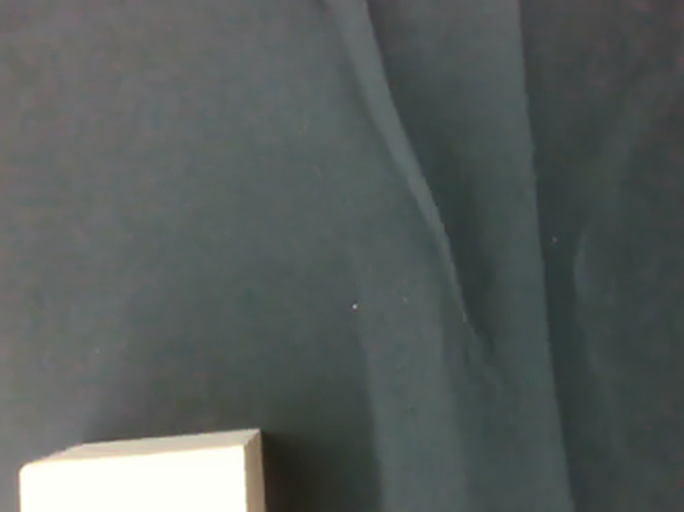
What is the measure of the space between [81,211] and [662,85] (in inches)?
8.17

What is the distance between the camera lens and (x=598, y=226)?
0.323m

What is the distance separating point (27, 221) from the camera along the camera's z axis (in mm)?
322

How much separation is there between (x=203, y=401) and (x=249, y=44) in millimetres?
124

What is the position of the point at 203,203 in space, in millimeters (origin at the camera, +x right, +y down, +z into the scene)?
(-47, -18, 323)

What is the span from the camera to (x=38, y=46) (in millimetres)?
329

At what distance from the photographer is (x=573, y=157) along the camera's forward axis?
32.6 cm

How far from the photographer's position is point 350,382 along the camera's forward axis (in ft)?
1.039

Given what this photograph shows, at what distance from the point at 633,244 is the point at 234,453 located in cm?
15.8

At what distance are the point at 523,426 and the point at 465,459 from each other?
0.023 metres

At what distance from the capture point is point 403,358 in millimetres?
318

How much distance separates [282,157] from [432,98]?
0.187ft

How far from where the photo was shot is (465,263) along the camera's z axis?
0.321m

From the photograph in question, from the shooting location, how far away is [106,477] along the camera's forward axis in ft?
0.839

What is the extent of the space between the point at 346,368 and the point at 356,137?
80 mm

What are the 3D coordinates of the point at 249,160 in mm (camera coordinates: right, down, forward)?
(-32, -33, 325)

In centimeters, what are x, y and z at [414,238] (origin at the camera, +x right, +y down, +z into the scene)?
(2.5, -0.6, 32.2)

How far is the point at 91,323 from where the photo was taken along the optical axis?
1.044 feet
